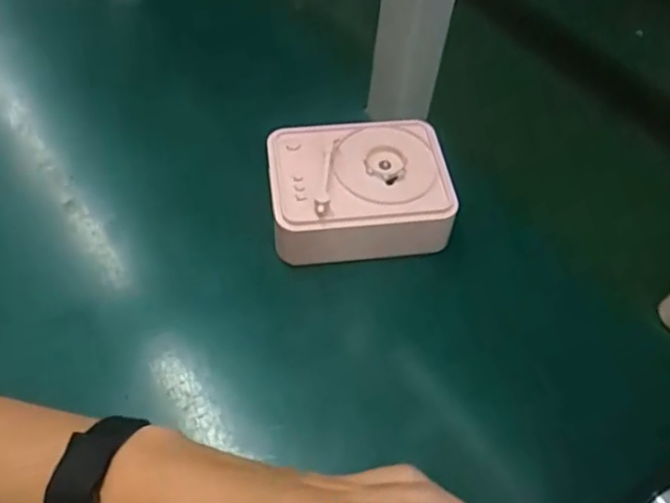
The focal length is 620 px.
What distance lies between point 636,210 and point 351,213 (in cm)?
44.2

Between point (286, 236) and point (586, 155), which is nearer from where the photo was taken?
point (286, 236)

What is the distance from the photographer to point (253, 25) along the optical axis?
128.2cm

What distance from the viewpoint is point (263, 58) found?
53.01 inches

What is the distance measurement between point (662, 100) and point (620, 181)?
0.314ft

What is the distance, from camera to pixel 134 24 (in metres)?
1.158

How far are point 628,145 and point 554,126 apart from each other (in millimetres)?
82

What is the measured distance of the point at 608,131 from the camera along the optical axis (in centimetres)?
67.0

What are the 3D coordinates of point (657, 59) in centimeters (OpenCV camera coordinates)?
(33.4, -19.9, 63.8)

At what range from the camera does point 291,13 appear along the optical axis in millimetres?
1308

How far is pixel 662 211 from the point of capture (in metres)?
0.692

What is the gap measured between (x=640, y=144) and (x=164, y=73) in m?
0.967

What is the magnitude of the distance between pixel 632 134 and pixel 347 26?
2.808 feet

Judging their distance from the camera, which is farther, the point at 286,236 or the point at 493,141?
the point at 493,141

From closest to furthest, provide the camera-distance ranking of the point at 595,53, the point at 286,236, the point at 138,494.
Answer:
the point at 138,494
the point at 286,236
the point at 595,53

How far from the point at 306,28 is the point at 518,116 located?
786 mm

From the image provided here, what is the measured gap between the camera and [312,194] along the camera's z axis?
1.373ft

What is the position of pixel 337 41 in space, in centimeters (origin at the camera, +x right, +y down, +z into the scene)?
(0.5, -47.4, 139.1)

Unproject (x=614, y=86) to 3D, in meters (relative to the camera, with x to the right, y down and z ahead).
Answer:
(0.298, -0.176, 0.657)

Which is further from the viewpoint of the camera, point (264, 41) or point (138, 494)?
point (264, 41)

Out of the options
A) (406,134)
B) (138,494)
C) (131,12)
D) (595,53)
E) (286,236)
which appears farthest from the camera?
(131,12)

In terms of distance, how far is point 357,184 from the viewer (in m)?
0.429

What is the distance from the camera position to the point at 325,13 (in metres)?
1.322
